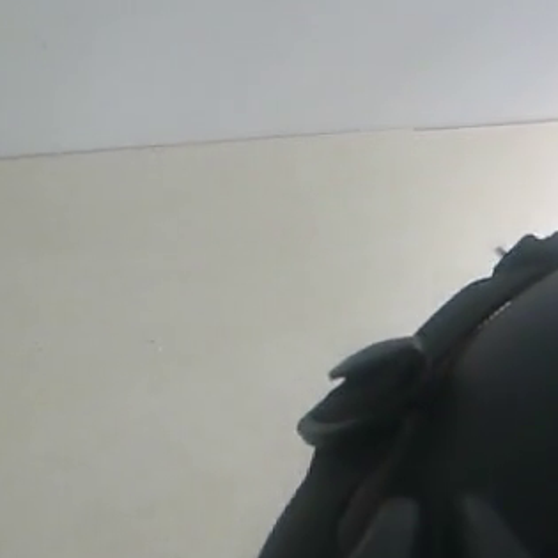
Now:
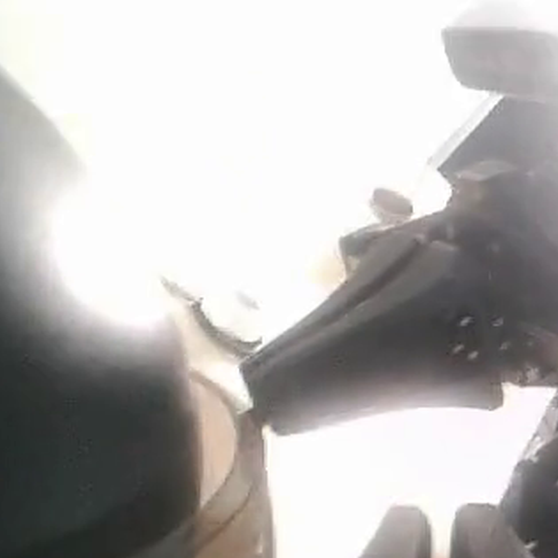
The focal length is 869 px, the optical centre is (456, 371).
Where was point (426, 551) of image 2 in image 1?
moved
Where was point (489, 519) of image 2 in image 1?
moved
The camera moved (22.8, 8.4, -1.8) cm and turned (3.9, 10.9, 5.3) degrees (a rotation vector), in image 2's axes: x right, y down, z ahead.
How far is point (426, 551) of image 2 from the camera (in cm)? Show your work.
In image 1: it moved, so can't triangulate
Depth by eye ≈ 10.0 cm
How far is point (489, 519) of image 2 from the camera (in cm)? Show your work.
In image 1: it moved, so can't triangulate
Depth by eye ≈ 11.1 cm
